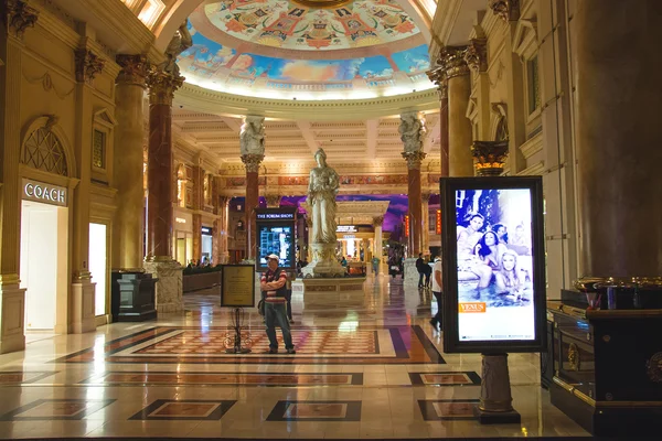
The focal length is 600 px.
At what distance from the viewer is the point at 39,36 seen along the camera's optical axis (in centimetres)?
927

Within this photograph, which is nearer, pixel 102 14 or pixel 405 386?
pixel 405 386

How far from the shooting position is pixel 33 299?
10062 mm

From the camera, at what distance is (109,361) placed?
23.9ft

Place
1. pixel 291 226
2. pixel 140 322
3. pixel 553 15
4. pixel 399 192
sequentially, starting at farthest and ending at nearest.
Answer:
pixel 399 192 → pixel 291 226 → pixel 140 322 → pixel 553 15

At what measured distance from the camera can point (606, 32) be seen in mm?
4391

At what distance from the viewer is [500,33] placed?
982cm

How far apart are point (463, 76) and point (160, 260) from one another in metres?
7.75

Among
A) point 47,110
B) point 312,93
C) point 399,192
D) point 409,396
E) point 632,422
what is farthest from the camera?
point 399,192

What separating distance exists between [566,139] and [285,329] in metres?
3.98

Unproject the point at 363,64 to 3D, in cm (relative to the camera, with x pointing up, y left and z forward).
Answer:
(587, -122, 2245)

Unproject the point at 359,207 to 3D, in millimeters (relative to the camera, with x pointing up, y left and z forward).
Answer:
(742, -1645, 34938)

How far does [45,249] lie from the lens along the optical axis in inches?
398

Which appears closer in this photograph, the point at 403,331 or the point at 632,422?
the point at 632,422

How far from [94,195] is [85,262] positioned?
1440mm

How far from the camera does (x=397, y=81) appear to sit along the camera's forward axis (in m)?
22.8

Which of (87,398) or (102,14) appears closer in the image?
(87,398)

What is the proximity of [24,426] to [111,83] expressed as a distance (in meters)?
8.88

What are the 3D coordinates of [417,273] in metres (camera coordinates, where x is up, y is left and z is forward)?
(-1.98, -3.21, 22.12)

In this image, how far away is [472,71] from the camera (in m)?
12.1

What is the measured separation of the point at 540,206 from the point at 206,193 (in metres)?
28.4

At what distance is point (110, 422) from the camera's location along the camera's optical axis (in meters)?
4.46

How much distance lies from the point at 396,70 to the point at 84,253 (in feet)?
49.4
